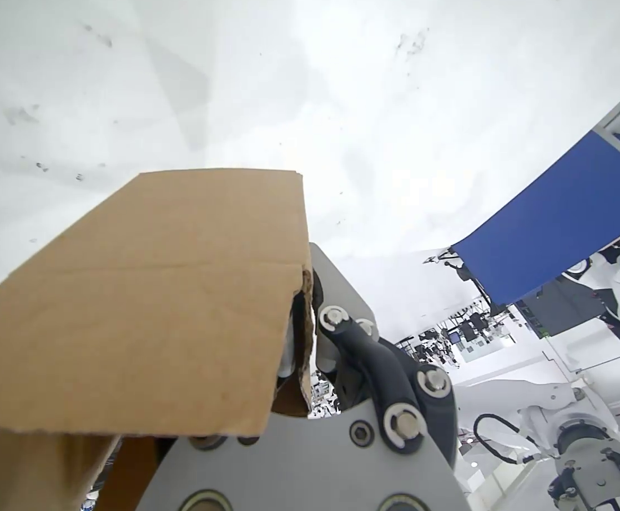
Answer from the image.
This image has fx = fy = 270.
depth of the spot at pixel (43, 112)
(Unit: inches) The estimated depth of the spot at pixel (43, 112) from the camera is 5.1 inches.
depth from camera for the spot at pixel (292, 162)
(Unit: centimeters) The distance from the camera to the spot at pixel (292, 162) is 22.9 centimeters.
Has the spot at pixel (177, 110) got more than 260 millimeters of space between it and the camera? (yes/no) no
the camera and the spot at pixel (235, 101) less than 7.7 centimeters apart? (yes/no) no
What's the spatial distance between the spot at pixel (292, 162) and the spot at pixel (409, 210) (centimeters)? The real-world distance between the spot at pixel (292, 162) and the spot at pixel (409, 210) is approximately 21.5 centimeters.
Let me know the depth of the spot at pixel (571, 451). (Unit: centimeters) The estimated depth of the spot at pixel (571, 451) from the camera is 27.3 centimeters.
